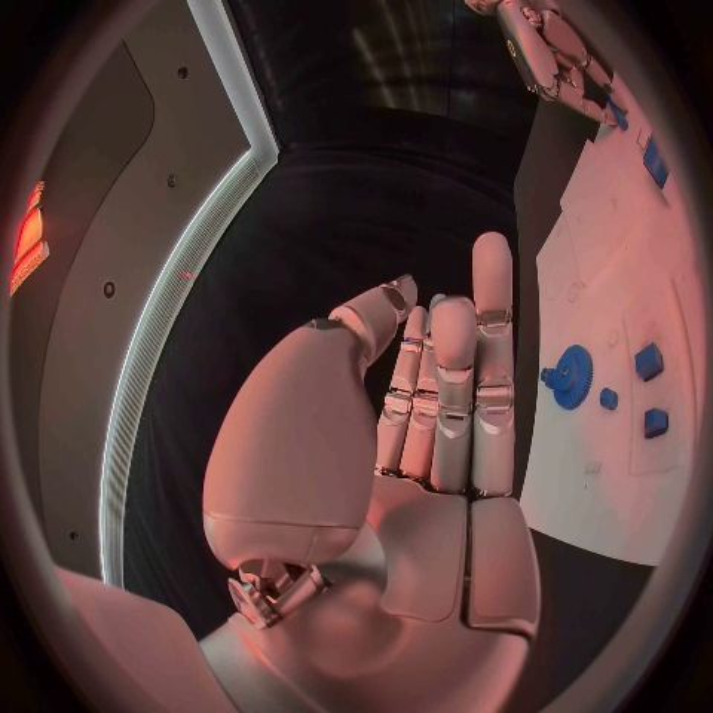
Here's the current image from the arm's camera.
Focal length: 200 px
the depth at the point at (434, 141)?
Approx. 90.3 cm.
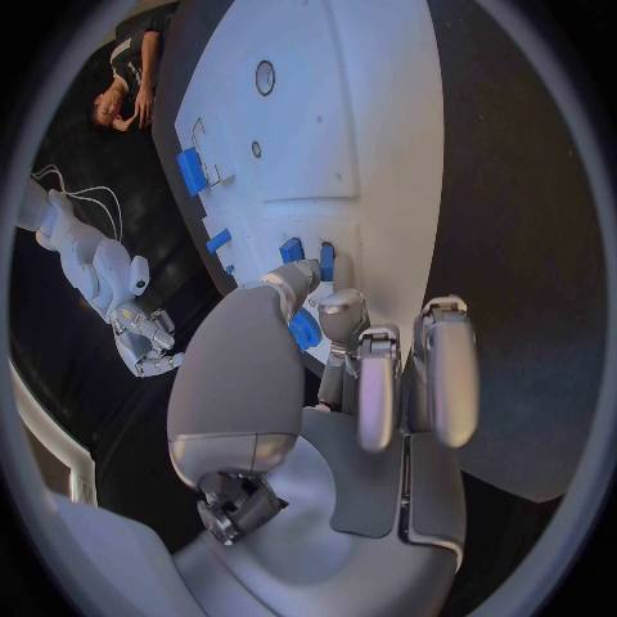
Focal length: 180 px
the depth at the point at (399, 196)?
Approx. 9.0 cm.
